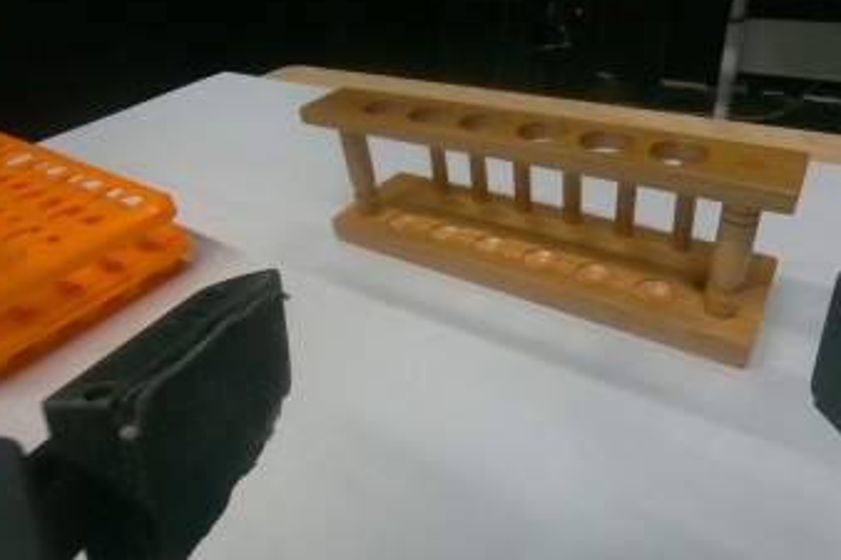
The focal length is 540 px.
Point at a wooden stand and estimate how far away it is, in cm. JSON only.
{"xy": [675, 289], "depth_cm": 25.2}
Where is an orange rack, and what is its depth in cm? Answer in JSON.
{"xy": [75, 242], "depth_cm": 26.6}
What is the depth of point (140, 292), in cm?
30.9
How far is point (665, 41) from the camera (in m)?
1.602
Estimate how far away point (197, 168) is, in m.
0.445
